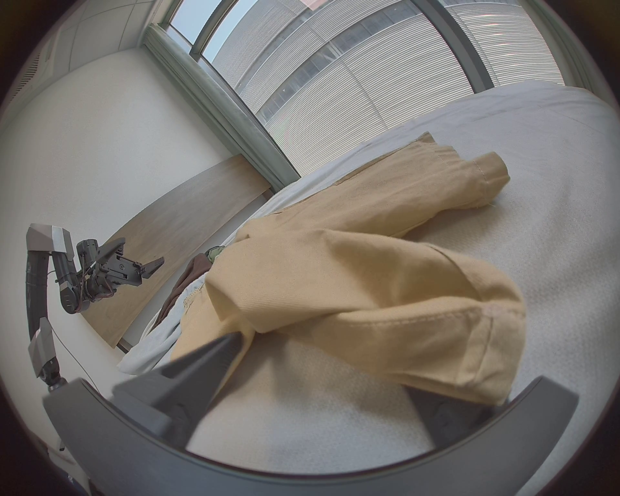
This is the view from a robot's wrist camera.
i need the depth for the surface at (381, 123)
The depth of the surface at (381, 123) is 82.4 centimetres.
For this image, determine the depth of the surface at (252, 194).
The depth of the surface at (252, 194) is 121.0 centimetres.
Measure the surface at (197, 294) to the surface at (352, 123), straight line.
In the real scene, the surface at (197, 294) and the surface at (352, 123) are separated by 118.4 centimetres, point to point.
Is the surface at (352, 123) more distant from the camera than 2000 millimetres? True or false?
false
